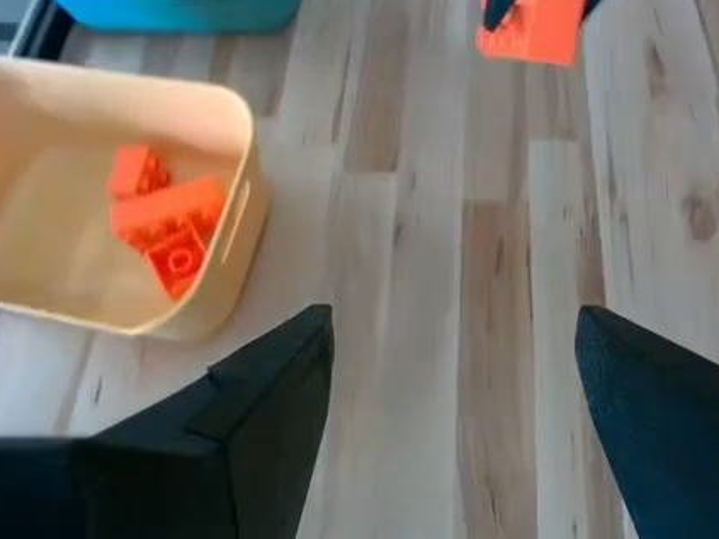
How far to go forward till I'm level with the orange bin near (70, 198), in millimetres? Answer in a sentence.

To be level with the orange bin near (70, 198), the gripper must still advance 262 millimetres.

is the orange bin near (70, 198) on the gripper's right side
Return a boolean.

false

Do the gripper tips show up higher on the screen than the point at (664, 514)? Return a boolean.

True.

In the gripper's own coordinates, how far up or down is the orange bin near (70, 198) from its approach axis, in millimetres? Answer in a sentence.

The TCP, moving up or down in the gripper frame to center on the orange bin near (70, 198), needs to go 46 millimetres down.

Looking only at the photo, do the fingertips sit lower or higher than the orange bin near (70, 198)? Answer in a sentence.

In the photo, the fingertips appear lower than the orange bin near (70, 198).

